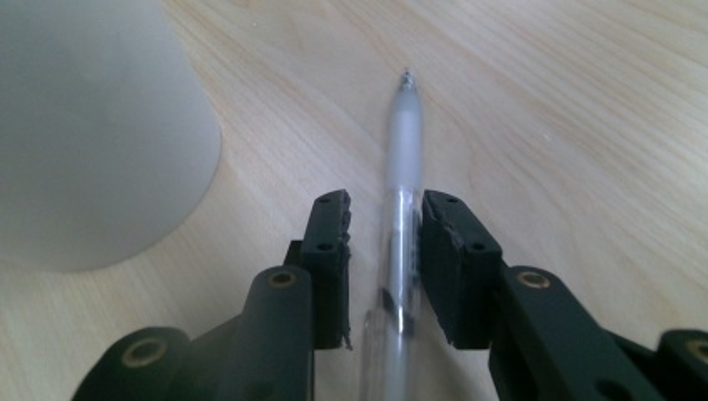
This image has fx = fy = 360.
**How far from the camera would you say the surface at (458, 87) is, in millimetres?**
Approx. 143 mm

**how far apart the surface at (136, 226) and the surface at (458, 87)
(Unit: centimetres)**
Approx. 12 cm

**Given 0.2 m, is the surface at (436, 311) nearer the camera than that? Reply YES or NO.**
YES

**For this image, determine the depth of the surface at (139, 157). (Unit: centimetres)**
Approx. 9 cm

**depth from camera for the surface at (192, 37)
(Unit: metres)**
Approx. 0.16 m

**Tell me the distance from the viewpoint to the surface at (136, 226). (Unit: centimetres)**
Approx. 10 cm

